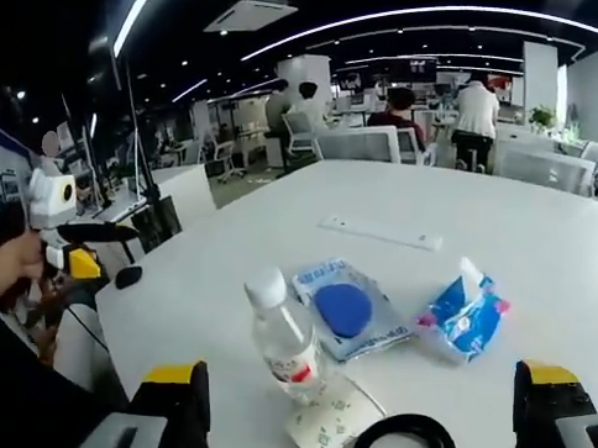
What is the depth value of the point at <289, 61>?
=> about 184.4 inches
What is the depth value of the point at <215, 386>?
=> about 12.1 inches
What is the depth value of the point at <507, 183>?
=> about 28.1 inches
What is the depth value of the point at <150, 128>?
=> about 182.2 inches
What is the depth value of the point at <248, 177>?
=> about 173.9 inches
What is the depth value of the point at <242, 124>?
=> about 206.0 inches
